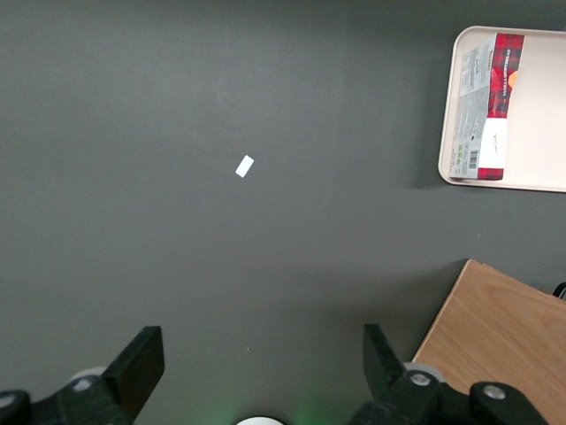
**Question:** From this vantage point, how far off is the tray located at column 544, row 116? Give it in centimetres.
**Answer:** 60.1 cm

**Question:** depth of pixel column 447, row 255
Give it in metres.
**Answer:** 0.639 m

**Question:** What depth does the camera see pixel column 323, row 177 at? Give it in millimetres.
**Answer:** 620 mm

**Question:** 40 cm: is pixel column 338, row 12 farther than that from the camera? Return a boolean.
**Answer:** True

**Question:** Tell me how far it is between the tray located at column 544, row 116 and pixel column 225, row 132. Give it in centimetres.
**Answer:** 56.4 cm

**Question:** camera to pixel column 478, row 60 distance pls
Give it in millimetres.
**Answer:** 539 mm

